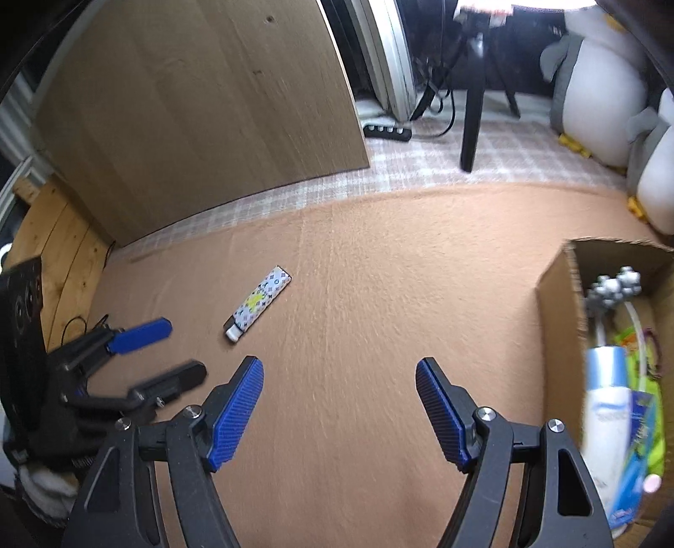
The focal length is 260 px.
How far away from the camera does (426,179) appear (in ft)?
0.823

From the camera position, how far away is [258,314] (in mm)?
231

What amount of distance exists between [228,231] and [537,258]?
340 mm

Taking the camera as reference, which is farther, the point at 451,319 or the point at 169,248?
the point at 169,248

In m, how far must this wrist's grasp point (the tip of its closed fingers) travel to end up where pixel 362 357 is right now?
0.066

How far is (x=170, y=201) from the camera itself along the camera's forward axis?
33.2 centimetres

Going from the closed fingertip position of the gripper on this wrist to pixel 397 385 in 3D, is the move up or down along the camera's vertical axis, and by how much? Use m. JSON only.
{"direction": "down", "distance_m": 0.031}

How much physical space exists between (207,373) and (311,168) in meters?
0.256

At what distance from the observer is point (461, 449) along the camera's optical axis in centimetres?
6.1

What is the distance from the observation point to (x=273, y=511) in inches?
6.01

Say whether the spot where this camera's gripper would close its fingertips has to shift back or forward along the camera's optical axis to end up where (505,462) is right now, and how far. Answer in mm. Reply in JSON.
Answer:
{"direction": "back", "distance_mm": 81}

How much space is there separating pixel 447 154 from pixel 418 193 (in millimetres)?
82

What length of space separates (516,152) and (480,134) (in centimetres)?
5.6

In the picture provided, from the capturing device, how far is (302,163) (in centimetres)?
28.4

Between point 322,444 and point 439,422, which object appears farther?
point 322,444

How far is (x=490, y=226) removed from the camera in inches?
8.03

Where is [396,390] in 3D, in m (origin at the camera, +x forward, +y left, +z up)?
(0.174, -0.042, -0.071)

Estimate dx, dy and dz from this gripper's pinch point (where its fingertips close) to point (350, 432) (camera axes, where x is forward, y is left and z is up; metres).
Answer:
(0.040, -0.008, -0.066)

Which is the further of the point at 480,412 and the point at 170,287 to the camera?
the point at 170,287

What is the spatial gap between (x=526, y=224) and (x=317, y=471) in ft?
0.912

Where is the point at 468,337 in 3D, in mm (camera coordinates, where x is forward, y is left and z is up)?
(173, -96, -34)

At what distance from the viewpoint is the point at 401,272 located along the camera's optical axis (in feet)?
0.695

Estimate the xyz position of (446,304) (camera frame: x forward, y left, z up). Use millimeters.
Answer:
(189, -83, -11)

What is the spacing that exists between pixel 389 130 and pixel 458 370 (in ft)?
0.965

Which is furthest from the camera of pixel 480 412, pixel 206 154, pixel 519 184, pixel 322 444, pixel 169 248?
pixel 169 248

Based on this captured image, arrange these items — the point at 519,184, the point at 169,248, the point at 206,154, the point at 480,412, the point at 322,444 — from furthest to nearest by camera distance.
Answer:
the point at 169,248, the point at 206,154, the point at 519,184, the point at 322,444, the point at 480,412

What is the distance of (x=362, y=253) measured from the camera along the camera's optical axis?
0.758 feet
